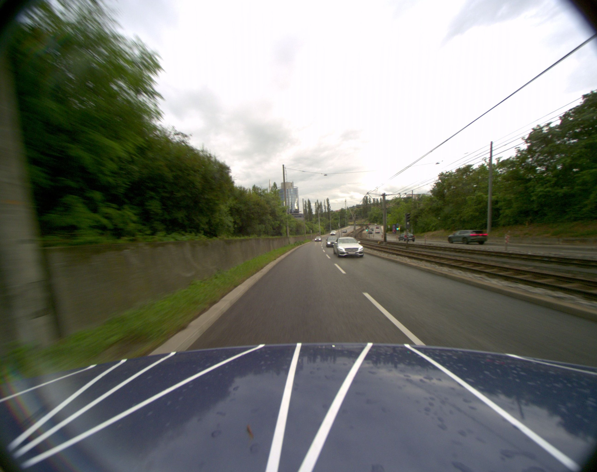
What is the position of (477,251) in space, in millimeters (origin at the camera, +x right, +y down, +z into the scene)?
(12646, 953, 14927)

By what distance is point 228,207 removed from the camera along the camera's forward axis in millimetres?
11889

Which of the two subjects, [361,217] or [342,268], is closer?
[342,268]

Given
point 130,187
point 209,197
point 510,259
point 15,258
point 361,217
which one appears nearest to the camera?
point 15,258

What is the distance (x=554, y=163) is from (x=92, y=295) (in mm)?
30767

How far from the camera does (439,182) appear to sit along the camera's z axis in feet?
138

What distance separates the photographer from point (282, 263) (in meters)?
12.8

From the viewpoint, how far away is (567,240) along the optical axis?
17.4 metres

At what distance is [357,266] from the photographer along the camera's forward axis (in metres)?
11.1

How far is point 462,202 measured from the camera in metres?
36.7

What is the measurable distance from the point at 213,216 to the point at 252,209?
15.6 ft

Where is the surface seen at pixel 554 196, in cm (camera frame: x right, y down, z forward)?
(2283, -377, 1881)

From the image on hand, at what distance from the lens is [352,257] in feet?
49.4

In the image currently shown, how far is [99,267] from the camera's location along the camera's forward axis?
3422 mm

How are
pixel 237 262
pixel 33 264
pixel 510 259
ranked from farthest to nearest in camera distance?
pixel 510 259 > pixel 237 262 > pixel 33 264

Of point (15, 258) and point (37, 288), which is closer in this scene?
point (15, 258)

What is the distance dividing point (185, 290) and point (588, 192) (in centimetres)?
3037

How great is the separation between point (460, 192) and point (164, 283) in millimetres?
41707

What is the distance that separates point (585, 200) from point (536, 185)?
3311 mm

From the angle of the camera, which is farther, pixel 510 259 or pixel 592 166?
pixel 592 166

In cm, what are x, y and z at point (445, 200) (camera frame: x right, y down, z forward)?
(2899, -753, 4181)

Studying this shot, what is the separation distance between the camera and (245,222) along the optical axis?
57.5 ft

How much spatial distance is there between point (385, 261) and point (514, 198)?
23.1 metres
